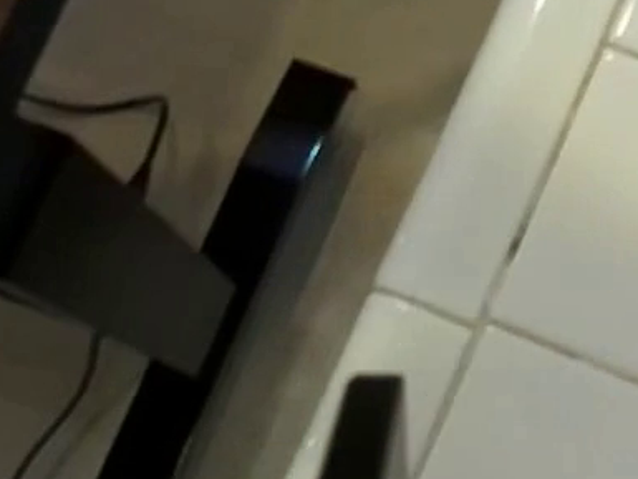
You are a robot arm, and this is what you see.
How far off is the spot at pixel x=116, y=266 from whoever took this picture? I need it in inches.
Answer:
34.1in.
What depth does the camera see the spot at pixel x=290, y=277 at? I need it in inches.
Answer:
53.7in.
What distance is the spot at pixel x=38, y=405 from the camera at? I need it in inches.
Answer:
53.0in.
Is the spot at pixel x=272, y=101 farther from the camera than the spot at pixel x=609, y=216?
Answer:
Yes.
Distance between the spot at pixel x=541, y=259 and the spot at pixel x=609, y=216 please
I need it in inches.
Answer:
1.1in.
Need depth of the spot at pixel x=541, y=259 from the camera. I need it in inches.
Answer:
16.1in.
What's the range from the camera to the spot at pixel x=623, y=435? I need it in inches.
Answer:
15.3in.
